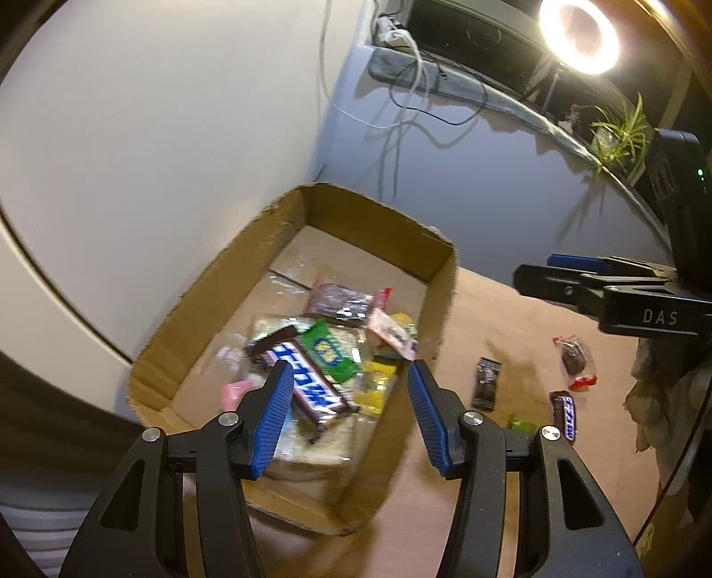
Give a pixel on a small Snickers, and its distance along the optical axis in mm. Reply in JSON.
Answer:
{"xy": [566, 415], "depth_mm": 212}

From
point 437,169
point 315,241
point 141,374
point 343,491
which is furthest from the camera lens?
point 437,169

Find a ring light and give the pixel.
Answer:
(578,33)

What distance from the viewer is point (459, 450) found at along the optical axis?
0.209 ft

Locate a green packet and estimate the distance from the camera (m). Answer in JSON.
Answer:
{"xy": [327, 351], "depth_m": 0.182}

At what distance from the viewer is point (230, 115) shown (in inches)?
6.95

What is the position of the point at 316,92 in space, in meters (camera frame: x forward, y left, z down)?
(0.347, 0.057, -0.324)

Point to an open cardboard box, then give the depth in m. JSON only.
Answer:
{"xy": [382, 213], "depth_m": 0.259}

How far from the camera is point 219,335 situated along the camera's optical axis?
0.210 metres

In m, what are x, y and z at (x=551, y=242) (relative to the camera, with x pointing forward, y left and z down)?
(0.647, -0.596, -0.159)

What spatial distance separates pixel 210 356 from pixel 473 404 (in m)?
0.237

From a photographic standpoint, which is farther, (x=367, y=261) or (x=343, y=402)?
(x=367, y=261)

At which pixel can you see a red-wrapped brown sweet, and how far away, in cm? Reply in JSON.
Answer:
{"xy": [575, 360], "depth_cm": 25.8}

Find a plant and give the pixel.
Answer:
(623,133)

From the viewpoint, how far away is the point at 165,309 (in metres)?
0.185

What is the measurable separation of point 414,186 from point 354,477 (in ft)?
2.125

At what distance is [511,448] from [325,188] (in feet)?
0.857

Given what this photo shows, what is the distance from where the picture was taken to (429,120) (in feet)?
1.654

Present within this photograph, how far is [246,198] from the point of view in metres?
0.281

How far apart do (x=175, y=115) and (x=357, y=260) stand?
0.720 ft

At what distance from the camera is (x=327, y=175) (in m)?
0.677

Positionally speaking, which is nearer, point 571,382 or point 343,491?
point 343,491

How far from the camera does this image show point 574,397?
0.815 ft
